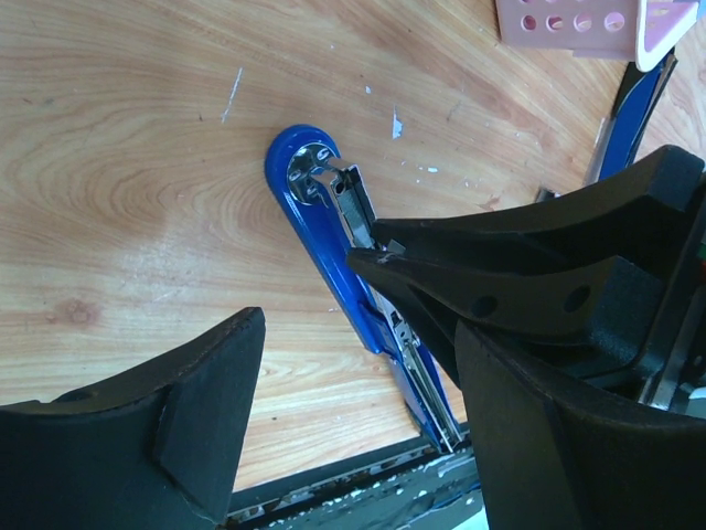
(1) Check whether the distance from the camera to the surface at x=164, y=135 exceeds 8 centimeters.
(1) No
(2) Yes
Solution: 2
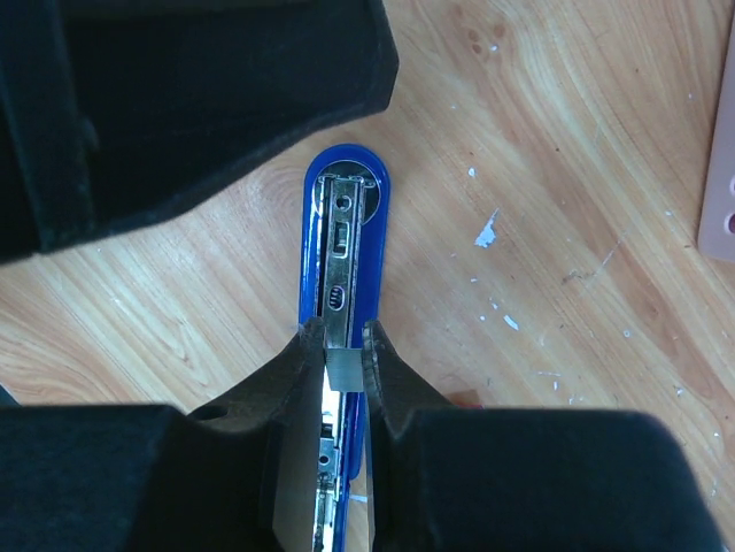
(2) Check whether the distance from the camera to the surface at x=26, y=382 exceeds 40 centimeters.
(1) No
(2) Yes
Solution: 1
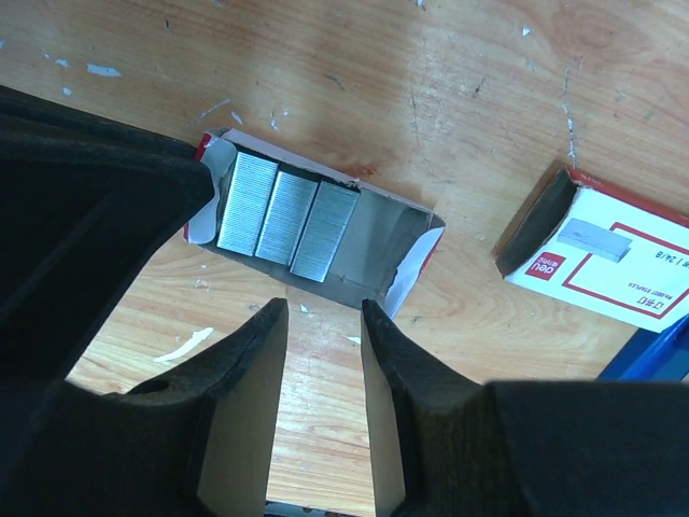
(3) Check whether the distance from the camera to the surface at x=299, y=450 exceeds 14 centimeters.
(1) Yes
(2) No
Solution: 1
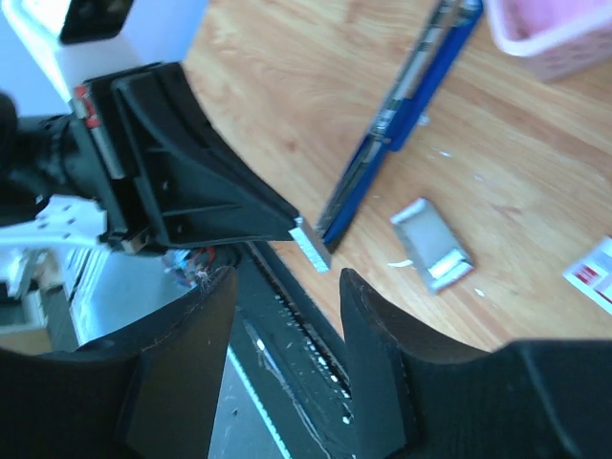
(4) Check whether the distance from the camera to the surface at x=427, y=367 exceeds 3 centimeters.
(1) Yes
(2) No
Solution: 1
